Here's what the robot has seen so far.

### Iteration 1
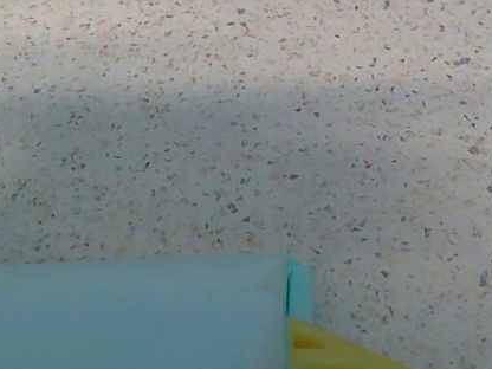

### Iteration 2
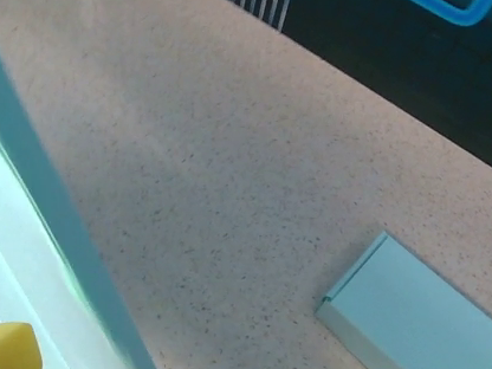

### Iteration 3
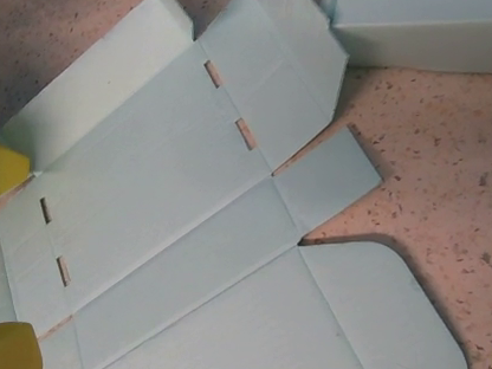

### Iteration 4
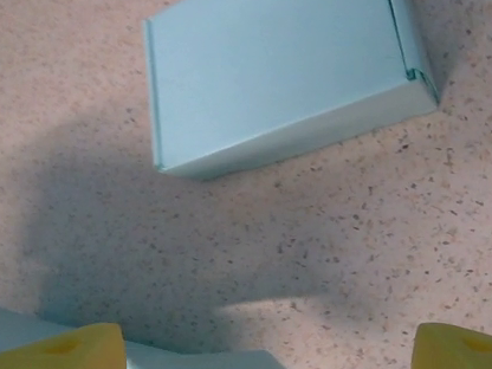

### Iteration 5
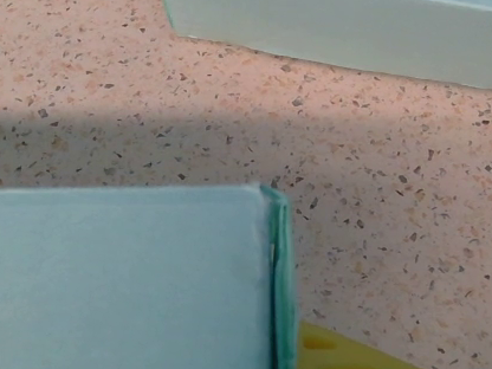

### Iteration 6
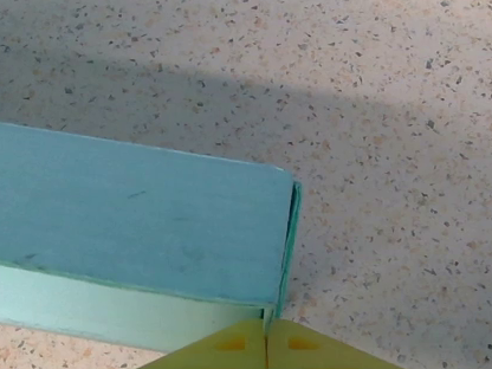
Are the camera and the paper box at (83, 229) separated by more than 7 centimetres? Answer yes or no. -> yes
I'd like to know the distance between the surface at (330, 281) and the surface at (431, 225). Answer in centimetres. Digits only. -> 5.2
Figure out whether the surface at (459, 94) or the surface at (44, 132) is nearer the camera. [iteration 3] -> surface at (459, 94)
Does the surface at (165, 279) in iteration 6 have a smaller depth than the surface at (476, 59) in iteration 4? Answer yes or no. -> yes
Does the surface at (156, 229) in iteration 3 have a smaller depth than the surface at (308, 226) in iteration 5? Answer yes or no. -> no
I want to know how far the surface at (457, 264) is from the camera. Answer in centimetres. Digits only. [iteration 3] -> 18.6
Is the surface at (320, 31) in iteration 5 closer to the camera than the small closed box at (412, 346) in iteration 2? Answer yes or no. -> yes
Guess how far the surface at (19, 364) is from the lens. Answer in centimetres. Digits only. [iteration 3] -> 9.0
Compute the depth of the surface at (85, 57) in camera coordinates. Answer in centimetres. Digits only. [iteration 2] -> 60.1
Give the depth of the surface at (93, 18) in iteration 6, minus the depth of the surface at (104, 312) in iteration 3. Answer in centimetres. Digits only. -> -3.6
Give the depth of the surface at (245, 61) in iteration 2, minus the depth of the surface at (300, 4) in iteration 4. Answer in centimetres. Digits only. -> 41.5
